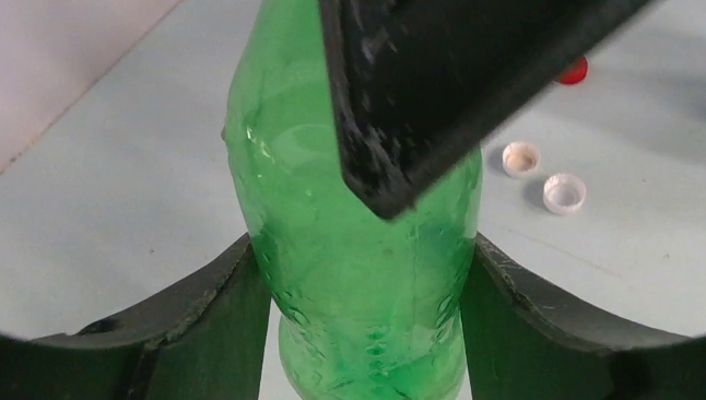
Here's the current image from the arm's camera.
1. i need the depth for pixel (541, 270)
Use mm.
342 mm, roughly.
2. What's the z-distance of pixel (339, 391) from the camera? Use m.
About 0.126 m from the camera.
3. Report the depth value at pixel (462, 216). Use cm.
Pixel (462, 216) sits about 10.4 cm away.
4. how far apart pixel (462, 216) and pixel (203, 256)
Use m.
I get 0.355 m.
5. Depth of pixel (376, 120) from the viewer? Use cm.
Around 6.9 cm.
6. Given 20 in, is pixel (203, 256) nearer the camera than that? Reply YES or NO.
YES
